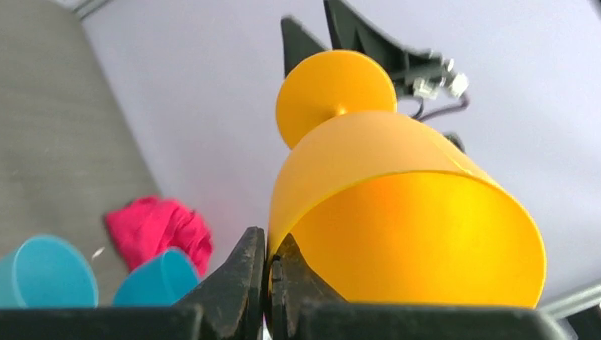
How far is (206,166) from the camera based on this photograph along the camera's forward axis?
93.2cm

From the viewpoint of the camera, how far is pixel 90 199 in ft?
2.248

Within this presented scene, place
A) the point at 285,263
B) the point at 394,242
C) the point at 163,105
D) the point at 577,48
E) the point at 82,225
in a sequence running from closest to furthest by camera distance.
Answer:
the point at 285,263 → the point at 394,242 → the point at 82,225 → the point at 577,48 → the point at 163,105

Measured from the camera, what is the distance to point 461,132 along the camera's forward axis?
84.7 centimetres

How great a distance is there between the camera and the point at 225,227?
3.034ft

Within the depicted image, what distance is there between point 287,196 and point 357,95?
0.146 m

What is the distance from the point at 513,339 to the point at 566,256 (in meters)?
0.930

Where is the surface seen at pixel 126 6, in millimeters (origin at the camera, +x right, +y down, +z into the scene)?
(-397, -372, 965)

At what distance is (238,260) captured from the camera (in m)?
0.108

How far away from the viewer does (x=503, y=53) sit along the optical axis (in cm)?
84.0

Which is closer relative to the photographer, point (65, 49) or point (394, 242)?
point (394, 242)

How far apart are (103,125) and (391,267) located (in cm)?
81.0

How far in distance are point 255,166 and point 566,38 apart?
633mm

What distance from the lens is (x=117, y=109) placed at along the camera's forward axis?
3.035 ft

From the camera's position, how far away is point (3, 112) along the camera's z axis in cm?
59.4

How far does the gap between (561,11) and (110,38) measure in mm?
924

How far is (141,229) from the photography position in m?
0.703

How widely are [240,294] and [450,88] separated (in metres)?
0.444

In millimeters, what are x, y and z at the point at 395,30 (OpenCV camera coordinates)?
(186, -274, 871)

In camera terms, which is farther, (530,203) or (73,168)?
(530,203)

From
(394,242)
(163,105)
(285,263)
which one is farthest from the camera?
(163,105)

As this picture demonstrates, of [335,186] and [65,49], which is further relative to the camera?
[65,49]

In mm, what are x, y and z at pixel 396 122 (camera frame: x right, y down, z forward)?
(31, -15, 143)
